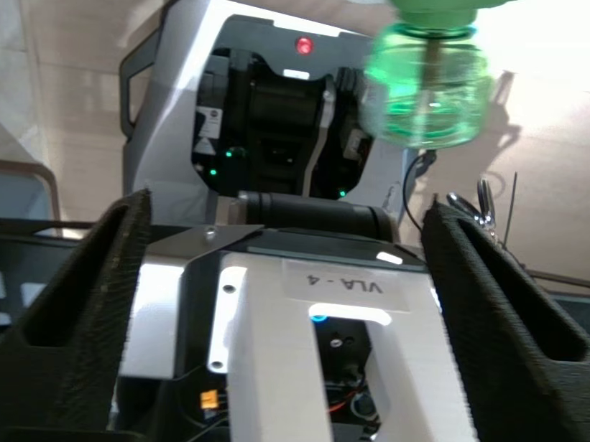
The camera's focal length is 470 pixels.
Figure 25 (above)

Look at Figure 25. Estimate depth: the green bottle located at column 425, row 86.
Roughly 16.6 centimetres.
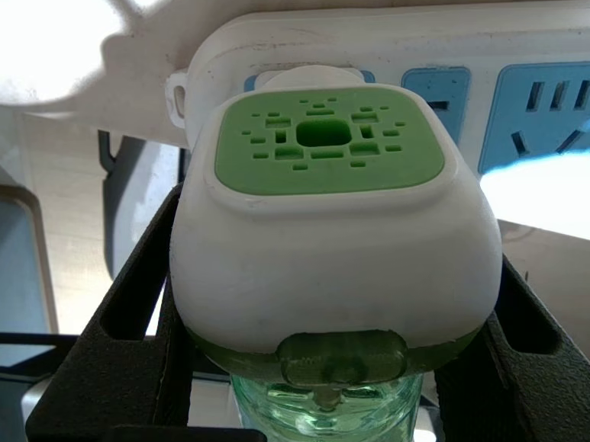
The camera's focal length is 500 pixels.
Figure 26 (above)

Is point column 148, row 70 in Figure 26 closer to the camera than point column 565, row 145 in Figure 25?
Yes.
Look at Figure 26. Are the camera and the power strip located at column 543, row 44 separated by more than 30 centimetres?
No.
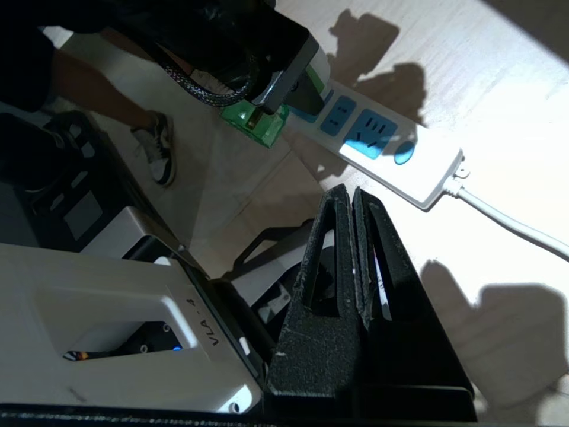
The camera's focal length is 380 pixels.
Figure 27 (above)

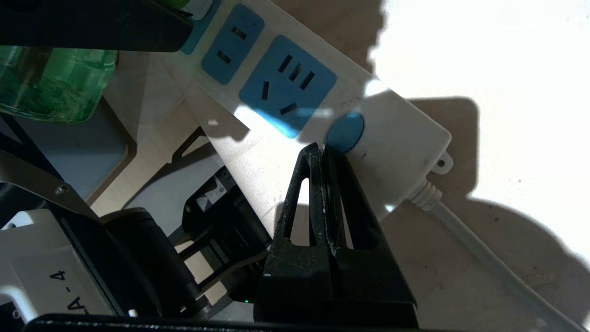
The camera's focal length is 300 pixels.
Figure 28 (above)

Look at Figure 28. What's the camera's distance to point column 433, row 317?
Roughly 14.8 centimetres.
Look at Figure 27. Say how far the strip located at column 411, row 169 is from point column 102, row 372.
Roughly 27.5 centimetres.
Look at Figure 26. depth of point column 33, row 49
Roughly 15.1 centimetres.
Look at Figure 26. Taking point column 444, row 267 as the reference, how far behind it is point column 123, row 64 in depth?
Roughly 7.5 centimetres.
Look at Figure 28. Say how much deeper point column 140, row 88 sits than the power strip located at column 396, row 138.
Roughly 103.4 centimetres.
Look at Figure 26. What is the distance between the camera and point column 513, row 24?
Roughly 13.2 centimetres.
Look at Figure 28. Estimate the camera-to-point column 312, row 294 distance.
Roughly 7.0 centimetres.
